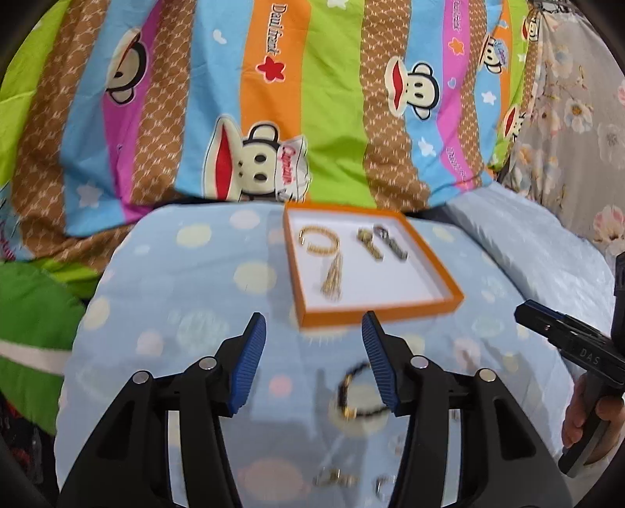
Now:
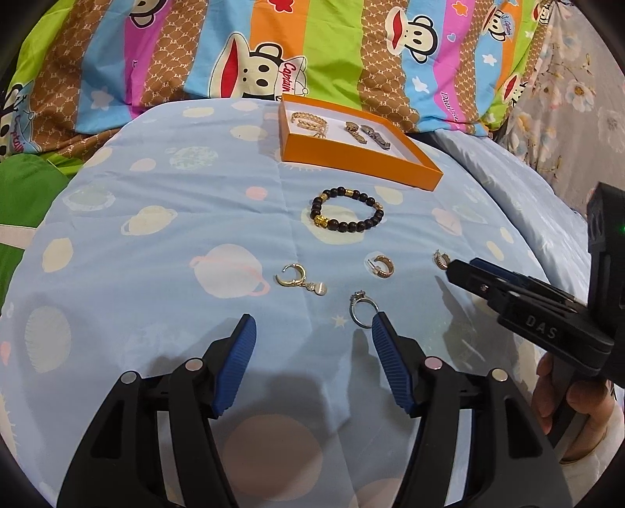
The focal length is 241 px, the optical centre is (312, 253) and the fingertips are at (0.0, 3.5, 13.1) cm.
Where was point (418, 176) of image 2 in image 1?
[440, 308]
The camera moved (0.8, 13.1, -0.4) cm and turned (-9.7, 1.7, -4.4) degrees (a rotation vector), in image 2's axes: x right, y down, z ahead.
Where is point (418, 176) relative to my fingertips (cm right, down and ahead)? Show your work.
In image 1: (440, 308)
Lens distortion: too large to triangulate
Depth by eye ≈ 27.2 cm
Right of the camera ≈ 13.4 cm
Down from the camera ≈ -9.8 cm
From the fingertips = (right, down, depth) − fingertips = (13.4, -9.8, 27.2) − (0.0, 3.5, 13.1) = (13.4, -13.3, 14.1) cm
Between the fingers? no
